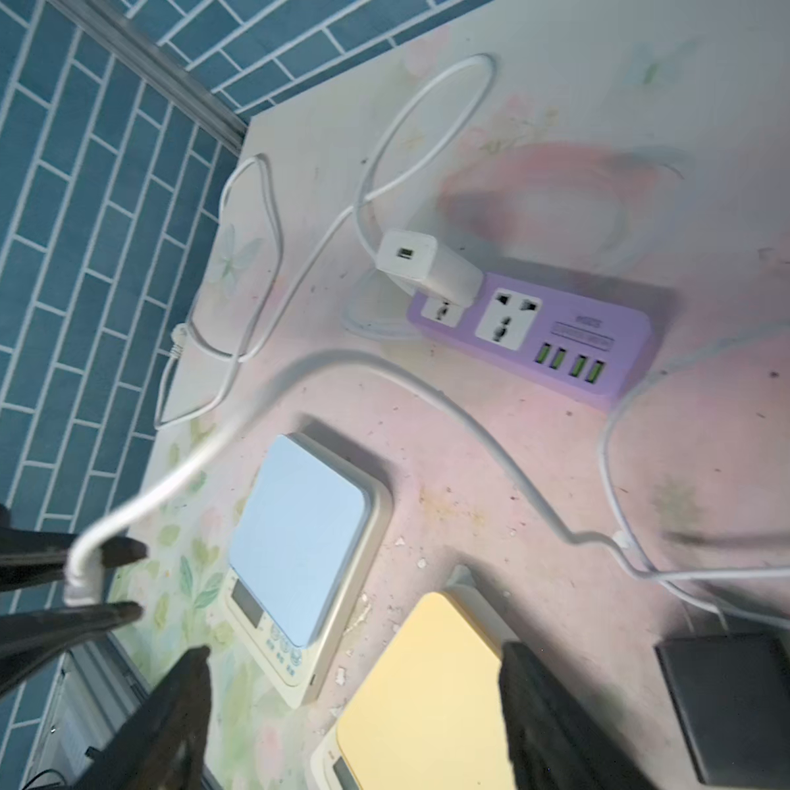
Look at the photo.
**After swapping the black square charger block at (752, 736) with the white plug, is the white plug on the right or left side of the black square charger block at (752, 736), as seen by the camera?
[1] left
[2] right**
2

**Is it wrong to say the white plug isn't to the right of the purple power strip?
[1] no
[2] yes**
1

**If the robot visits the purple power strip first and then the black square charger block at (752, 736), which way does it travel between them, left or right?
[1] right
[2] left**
1

